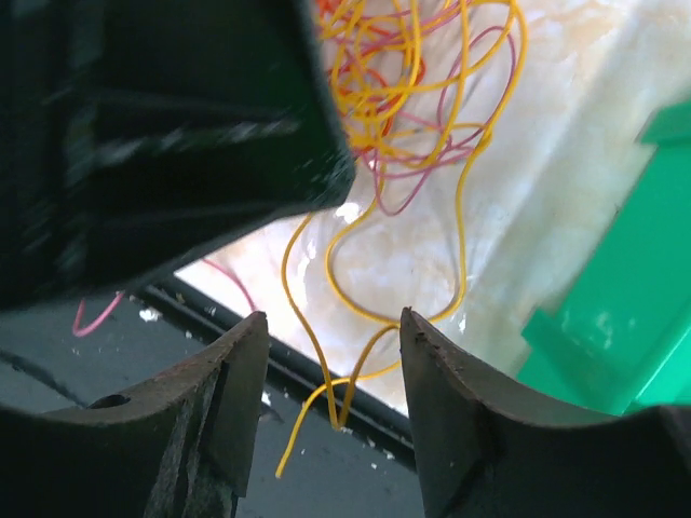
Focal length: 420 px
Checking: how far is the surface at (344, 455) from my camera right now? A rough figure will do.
199mm

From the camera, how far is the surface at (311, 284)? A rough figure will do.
191mm

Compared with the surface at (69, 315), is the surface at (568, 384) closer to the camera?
yes

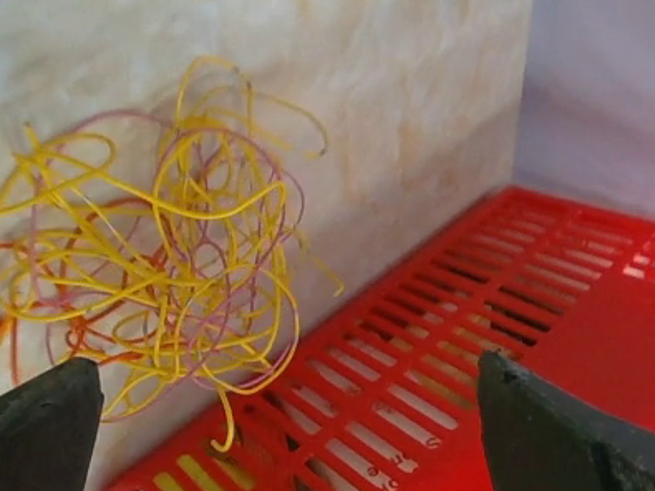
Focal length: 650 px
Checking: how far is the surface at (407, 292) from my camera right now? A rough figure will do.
408mm

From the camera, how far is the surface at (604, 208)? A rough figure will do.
496mm

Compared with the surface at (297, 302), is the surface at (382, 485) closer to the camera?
yes

